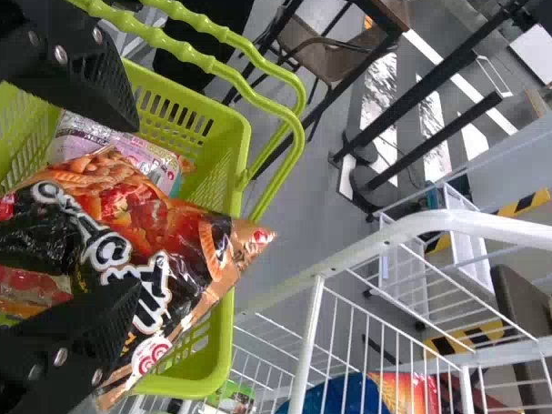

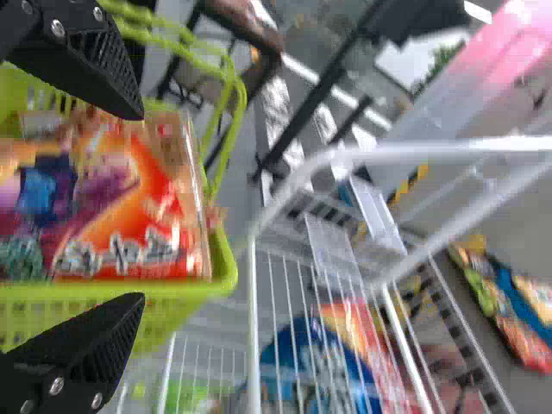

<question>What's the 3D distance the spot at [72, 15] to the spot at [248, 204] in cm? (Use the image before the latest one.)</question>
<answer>About 161 centimeters</answer>
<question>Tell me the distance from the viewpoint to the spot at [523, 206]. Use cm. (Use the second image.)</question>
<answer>About 153 centimeters</answer>
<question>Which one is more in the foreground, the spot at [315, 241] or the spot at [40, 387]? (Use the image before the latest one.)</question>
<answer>The spot at [40, 387]</answer>
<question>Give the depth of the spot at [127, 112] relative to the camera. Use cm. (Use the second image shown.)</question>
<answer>About 15 centimeters</answer>
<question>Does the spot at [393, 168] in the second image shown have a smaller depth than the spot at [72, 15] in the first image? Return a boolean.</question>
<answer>False</answer>
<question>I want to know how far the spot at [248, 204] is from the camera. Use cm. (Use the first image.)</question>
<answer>About 172 centimeters</answer>
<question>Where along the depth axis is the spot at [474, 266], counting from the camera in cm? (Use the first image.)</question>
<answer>About 157 centimeters</answer>
